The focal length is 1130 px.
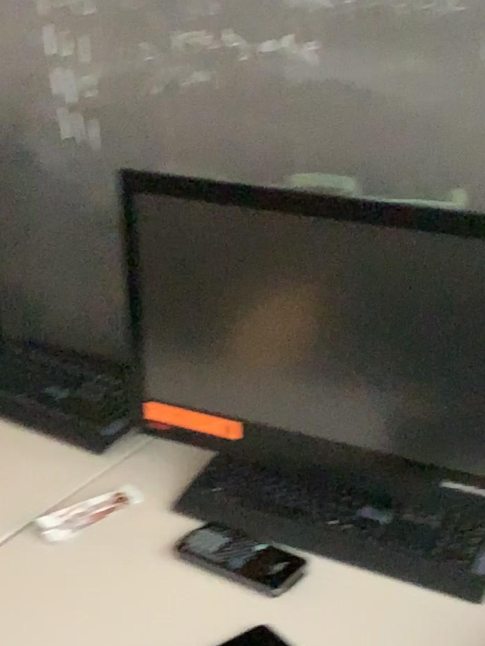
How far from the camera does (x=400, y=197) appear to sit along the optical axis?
1.52 meters

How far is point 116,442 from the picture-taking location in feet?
5.73

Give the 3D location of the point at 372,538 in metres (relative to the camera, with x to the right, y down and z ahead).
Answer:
(0.17, 0.28, 1.47)

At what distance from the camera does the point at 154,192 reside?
1551 mm

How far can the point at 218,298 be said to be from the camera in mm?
1497

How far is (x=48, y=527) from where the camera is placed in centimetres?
154

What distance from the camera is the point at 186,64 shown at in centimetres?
168

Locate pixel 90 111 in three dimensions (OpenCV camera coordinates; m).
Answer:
(-0.24, -0.34, 1.82)

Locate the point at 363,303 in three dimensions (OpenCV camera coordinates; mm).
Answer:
(148, -24, 1391)

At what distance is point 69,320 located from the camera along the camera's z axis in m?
2.02

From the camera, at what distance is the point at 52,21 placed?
1.80 metres

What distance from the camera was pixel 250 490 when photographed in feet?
5.14
